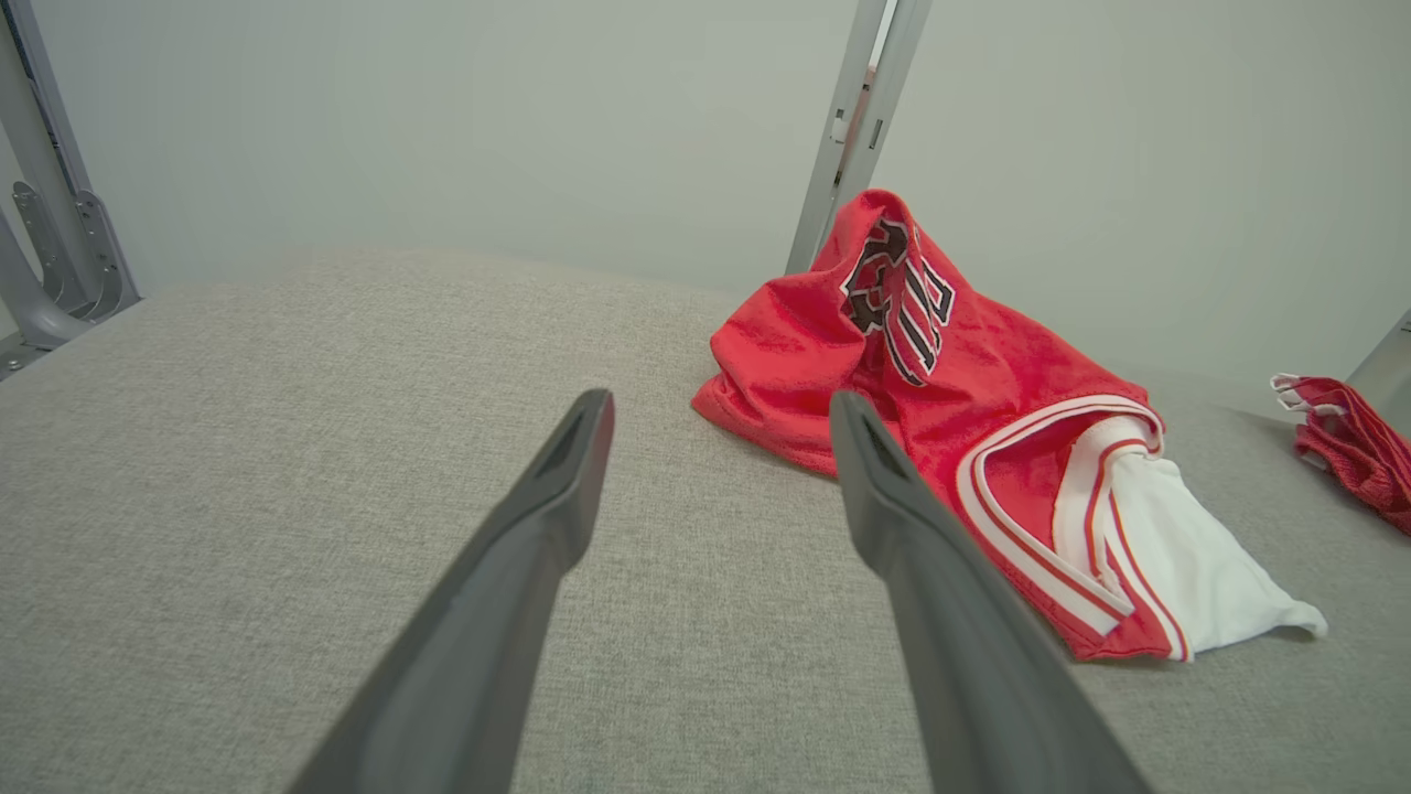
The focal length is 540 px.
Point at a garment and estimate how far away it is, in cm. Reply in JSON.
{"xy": [969, 418], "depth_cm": 28.9}
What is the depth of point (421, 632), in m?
0.060
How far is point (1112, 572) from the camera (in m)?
0.247
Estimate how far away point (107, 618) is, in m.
0.167
